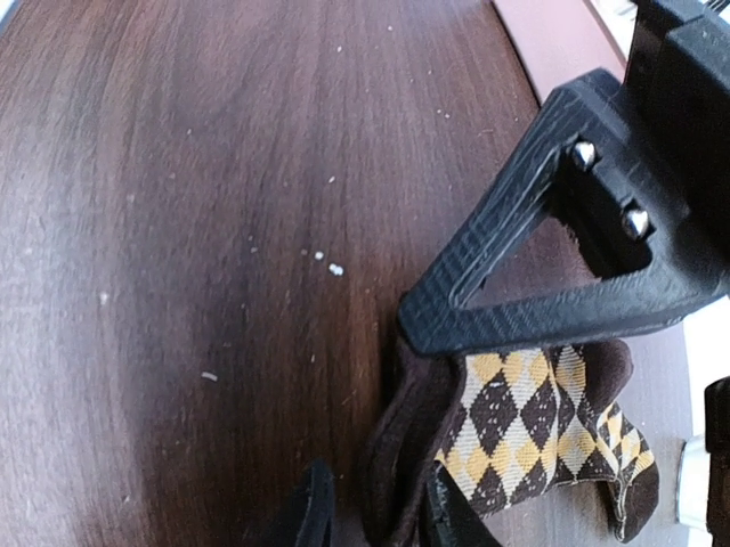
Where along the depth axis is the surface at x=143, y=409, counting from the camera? approx. 79 millimetres
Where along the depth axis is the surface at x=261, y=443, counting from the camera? approx. 94 millimetres
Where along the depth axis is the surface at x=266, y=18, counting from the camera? approx. 132 millimetres
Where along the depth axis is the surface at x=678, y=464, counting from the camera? approx. 324 millimetres
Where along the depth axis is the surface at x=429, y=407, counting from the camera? approx. 103 millimetres
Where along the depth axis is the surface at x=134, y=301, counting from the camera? approx. 85 millimetres
